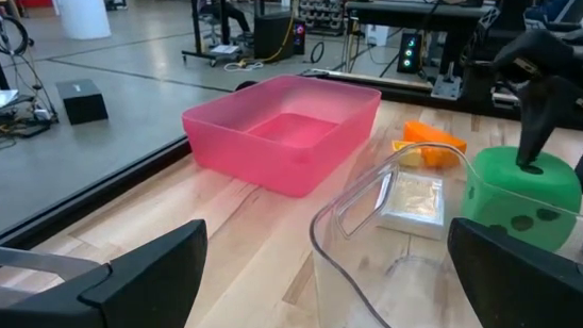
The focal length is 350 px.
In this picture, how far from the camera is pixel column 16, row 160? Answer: 2268 millimetres
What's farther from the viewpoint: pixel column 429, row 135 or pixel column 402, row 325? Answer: pixel column 429, row 135
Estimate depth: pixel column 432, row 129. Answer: 502 millimetres
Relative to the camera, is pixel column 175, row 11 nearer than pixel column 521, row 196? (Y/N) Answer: N
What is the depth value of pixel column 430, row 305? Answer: 261 millimetres
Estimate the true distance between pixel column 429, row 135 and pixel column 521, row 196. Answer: 221 millimetres
